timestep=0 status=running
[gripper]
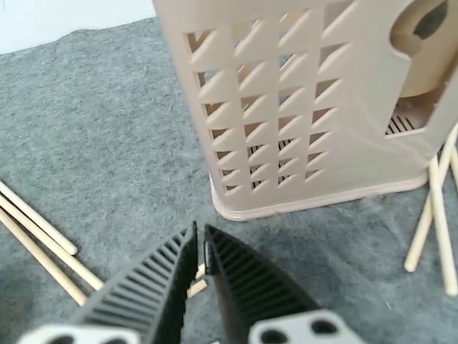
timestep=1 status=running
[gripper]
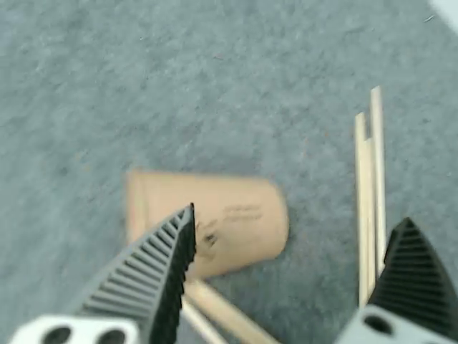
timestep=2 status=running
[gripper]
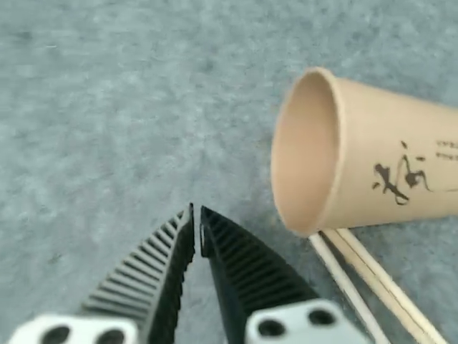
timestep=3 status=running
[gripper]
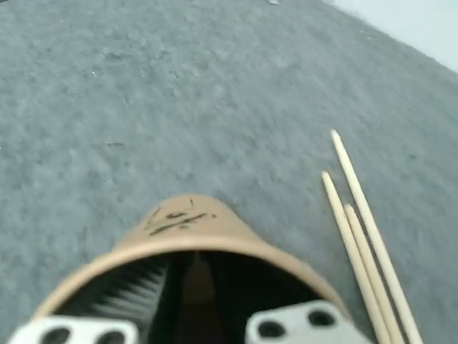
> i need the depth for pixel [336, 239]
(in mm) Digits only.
187
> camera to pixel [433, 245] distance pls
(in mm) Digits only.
194
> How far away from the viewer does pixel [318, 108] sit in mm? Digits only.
253
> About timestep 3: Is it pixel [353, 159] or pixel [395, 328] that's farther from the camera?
pixel [353, 159]
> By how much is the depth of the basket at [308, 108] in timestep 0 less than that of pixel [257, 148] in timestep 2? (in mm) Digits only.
41
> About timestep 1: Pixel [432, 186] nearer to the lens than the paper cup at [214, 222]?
no
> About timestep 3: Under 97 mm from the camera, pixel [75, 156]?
no
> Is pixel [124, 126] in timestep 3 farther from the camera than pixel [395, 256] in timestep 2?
yes
